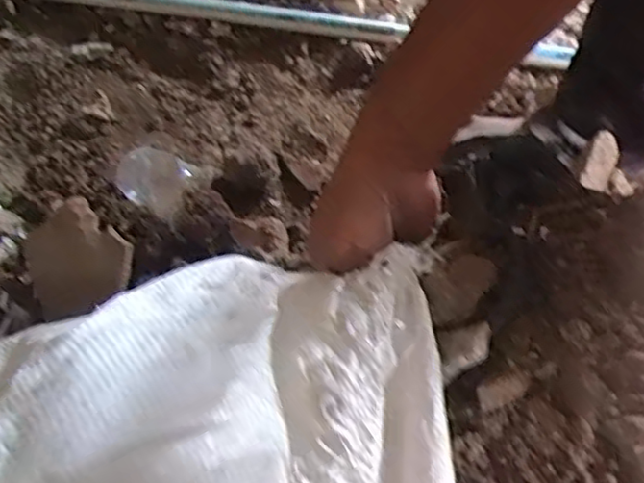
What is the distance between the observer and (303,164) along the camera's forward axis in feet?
2.16

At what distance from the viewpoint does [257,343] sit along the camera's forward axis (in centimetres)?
33.1

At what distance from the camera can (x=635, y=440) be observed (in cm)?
30.6

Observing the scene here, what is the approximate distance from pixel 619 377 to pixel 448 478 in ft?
0.35

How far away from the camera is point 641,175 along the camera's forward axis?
0.65 m

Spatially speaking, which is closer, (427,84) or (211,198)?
(427,84)

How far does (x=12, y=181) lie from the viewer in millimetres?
673

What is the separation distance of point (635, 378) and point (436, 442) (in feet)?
0.35

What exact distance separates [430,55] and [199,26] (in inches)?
17.32

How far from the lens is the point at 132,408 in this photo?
0.936ft

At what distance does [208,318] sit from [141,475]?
10.3cm

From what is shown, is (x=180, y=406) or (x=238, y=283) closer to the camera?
(x=180, y=406)

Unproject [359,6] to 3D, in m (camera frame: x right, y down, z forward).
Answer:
(0.042, -0.265, 0.755)

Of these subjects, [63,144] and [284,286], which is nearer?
[284,286]

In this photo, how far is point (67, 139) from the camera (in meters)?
0.68

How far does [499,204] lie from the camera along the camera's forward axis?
42.3 centimetres

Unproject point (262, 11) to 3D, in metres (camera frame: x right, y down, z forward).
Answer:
(-0.067, -0.259, 0.753)

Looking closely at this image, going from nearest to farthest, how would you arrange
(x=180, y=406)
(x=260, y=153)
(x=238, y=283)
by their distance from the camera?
(x=180, y=406) < (x=238, y=283) < (x=260, y=153)

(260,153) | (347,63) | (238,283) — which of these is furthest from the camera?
(347,63)

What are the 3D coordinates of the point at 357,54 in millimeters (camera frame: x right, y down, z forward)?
(38, -203, 724)

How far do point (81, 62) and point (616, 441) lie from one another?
26.07 inches

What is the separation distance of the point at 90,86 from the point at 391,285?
0.50 meters

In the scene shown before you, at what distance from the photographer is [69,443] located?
0.27 meters
